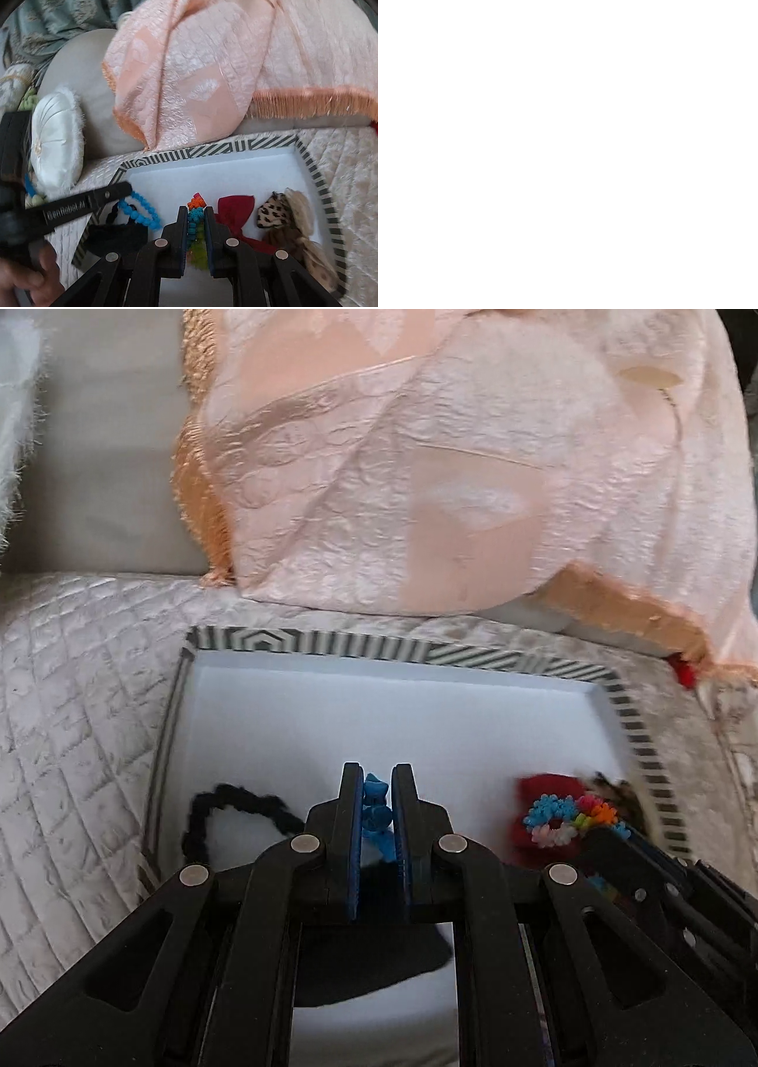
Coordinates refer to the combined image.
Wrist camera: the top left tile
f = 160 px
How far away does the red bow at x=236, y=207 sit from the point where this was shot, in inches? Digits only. 6.6
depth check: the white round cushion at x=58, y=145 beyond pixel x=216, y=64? Yep.
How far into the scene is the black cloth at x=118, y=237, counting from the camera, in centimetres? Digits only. 16.3
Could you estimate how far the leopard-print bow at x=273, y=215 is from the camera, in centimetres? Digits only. 15.2
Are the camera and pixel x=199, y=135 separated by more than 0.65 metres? Nope.
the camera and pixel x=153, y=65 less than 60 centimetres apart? Yep.
